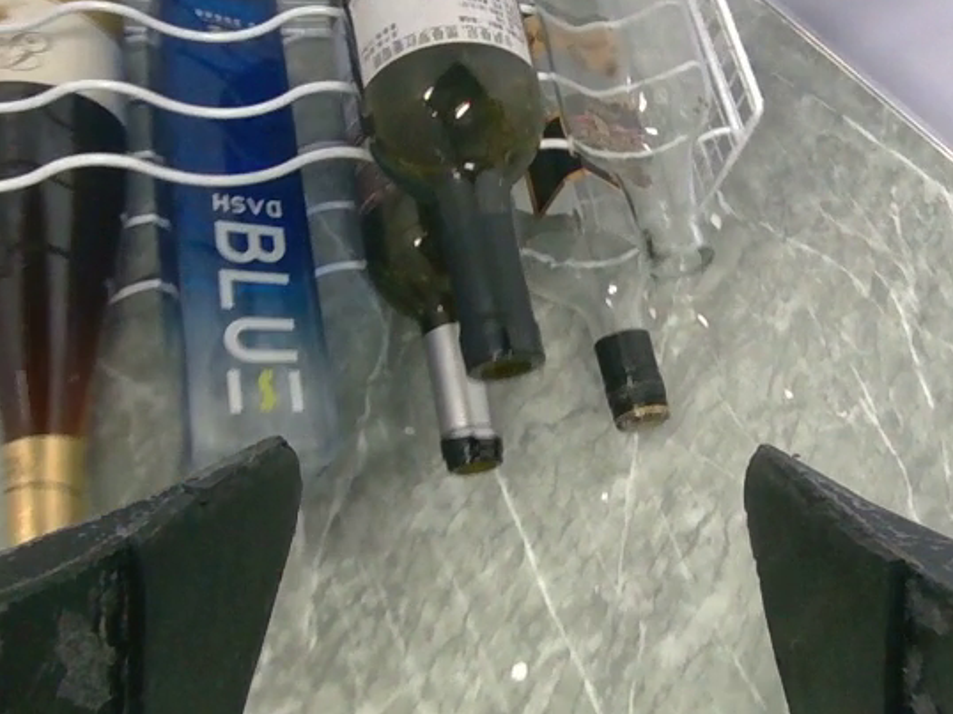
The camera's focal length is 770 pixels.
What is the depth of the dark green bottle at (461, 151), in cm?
30.3
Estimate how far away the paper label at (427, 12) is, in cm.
30.0
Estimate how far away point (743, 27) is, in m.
0.575
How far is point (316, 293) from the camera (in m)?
0.351
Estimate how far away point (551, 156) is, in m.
0.358
